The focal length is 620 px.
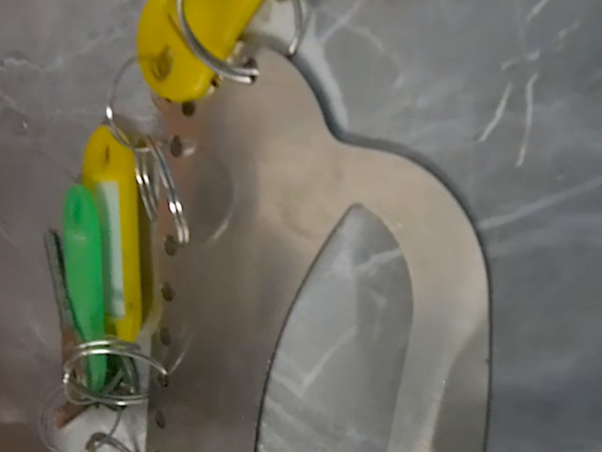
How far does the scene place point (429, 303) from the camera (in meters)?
0.109

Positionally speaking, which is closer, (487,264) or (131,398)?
(487,264)

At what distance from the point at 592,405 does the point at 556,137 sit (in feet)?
0.132

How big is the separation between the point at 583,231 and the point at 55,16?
13.6 cm

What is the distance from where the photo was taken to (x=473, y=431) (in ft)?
0.341

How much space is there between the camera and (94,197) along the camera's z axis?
15.4cm

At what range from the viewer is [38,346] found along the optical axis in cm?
18.3

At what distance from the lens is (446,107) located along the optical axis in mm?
106

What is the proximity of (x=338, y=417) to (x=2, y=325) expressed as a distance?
4.71 inches

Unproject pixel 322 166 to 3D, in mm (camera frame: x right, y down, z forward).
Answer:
(5, -10, 122)

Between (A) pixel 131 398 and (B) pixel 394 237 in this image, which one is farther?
(A) pixel 131 398

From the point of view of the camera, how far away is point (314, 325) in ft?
0.408

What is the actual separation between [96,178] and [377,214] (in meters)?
0.073

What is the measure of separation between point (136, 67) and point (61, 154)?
35 mm

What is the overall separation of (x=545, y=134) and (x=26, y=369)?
159 millimetres

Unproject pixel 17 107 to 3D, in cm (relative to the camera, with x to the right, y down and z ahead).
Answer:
(-7.3, -2.7, 18.1)

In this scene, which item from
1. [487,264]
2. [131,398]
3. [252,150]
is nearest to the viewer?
[487,264]

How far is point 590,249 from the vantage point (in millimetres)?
91

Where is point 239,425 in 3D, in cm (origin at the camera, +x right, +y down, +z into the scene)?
(-1.3, 4.3, 13.8)

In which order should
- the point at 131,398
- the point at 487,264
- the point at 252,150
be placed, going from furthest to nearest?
the point at 131,398
the point at 252,150
the point at 487,264

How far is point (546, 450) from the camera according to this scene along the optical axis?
0.096m

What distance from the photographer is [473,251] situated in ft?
0.339
